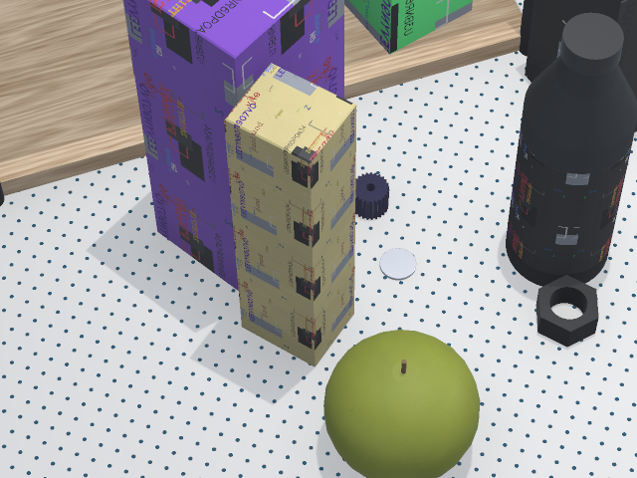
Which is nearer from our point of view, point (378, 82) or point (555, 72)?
point (555, 72)

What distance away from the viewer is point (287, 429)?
100.8cm

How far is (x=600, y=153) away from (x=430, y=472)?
184 mm

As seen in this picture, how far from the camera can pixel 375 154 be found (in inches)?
43.70

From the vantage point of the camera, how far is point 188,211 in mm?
1030

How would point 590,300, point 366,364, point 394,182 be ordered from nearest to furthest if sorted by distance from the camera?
point 366,364
point 590,300
point 394,182

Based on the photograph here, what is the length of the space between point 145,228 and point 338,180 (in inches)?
7.83

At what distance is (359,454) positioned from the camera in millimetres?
947

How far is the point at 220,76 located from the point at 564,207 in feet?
0.690

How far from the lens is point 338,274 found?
3.244ft

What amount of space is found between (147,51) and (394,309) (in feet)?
0.720

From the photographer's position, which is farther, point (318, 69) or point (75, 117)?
point (75, 117)

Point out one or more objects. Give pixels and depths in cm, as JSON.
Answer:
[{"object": "coin", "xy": [397, 264], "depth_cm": 106.4}, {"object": "gear", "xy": [371, 196], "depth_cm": 107.1}]

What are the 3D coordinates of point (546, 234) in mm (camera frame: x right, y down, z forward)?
(124, -2, 1015)

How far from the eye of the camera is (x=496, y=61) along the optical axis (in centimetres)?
114.9

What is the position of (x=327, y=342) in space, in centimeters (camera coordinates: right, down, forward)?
(0.5, 5.7, 102.8)

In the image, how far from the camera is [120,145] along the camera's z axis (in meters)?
1.099

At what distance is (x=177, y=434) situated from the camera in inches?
39.65
